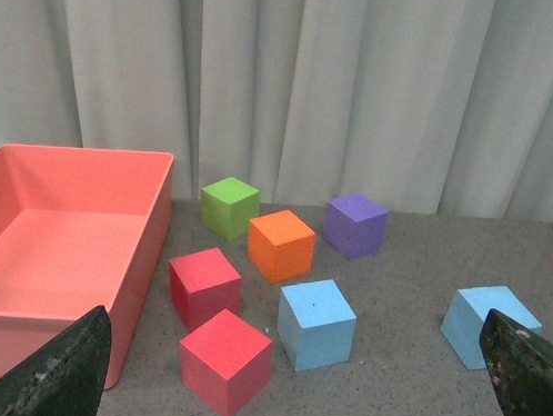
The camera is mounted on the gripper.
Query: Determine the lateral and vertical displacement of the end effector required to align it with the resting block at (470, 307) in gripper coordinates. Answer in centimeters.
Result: Right: 21.3 centimeters, down: 21.5 centimeters.
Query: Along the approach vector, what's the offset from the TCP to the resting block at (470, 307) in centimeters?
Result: Approximately 27.6 centimeters.
